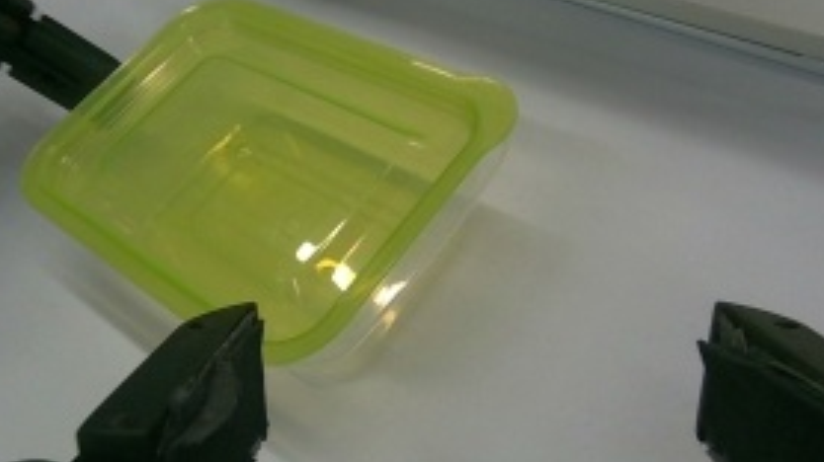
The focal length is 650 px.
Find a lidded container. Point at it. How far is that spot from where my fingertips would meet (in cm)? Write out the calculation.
Where the fingertips would meet: at (479, 345), depth ≈ 11.2 cm
Lidded container: at (262, 176), depth ≈ 25.8 cm
Forward = object depth - fingertip depth = 25.8 - 11.2 = 14.6 cm
Right of the fingertips ≈ -7.6 cm
Down from the fingertips ≈ -5.9 cm
Total distance = sqrt(forward^2 + right^2 + down^2) = sqrt(14.6^2 + (-7.6)^2 + (-5.9)^2) = 17.5 cm
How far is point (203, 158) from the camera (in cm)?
26.3
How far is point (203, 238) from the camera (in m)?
0.250
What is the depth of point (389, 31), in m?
0.300
